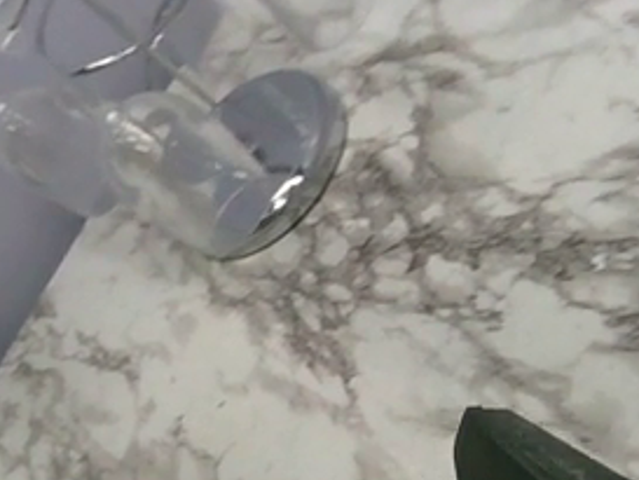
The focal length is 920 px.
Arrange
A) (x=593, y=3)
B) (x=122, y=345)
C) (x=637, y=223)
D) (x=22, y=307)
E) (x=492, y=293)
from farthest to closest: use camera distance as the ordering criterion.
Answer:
(x=22, y=307), (x=122, y=345), (x=593, y=3), (x=492, y=293), (x=637, y=223)

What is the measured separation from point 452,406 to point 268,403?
12.5 centimetres

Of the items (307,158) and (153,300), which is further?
(153,300)

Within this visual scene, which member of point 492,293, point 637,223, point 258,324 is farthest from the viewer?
point 258,324

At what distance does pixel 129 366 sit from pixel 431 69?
286mm

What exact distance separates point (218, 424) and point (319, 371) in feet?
0.256

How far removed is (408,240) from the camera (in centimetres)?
53.8

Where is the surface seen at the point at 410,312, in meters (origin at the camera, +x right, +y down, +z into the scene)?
(0.049, 0.040, 0.510)

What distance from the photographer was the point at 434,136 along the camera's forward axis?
569mm

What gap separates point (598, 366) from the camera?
0.427 metres

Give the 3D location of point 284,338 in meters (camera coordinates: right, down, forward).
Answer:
(-0.022, 0.060, 0.560)

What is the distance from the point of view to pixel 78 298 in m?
0.726

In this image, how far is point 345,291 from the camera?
21.59 inches

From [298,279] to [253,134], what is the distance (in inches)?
4.94

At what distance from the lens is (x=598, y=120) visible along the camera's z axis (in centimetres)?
50.0

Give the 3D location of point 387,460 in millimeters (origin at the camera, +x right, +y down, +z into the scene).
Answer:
(34, 113, 470)

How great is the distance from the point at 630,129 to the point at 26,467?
46.7 centimetres

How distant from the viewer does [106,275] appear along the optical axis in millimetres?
719

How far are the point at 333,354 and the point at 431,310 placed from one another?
65 mm

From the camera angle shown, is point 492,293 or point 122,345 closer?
point 492,293

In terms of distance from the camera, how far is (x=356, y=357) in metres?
0.517

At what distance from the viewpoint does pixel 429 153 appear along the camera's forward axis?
1.847 ft

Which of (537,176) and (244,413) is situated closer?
(537,176)
